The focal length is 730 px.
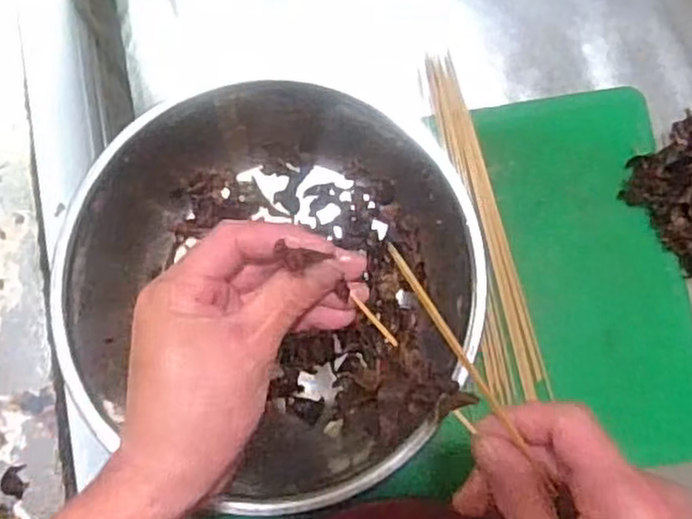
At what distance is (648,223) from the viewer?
0.631m

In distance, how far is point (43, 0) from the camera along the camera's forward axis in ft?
1.954

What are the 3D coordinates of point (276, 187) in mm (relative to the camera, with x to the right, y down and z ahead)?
(-61, -68, 651)

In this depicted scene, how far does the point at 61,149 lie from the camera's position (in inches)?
23.55

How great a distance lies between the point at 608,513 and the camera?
31.3 centimetres

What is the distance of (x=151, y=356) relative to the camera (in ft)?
1.180

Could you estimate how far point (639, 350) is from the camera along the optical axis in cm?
64.5

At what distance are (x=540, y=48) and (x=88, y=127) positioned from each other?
42.0cm

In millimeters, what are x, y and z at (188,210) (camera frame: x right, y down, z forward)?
(-137, -48, 649)

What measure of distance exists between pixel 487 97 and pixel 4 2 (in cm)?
42.5

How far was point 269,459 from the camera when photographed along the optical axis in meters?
0.634

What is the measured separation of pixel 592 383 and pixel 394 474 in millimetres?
225

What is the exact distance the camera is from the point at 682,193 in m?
0.611

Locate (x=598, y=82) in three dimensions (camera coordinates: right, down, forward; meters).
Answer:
(0.242, -0.171, 0.664)

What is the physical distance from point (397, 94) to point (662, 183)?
0.815ft

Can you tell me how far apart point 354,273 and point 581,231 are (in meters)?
0.343

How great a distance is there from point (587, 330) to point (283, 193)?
29.6cm

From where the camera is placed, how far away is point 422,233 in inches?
24.30
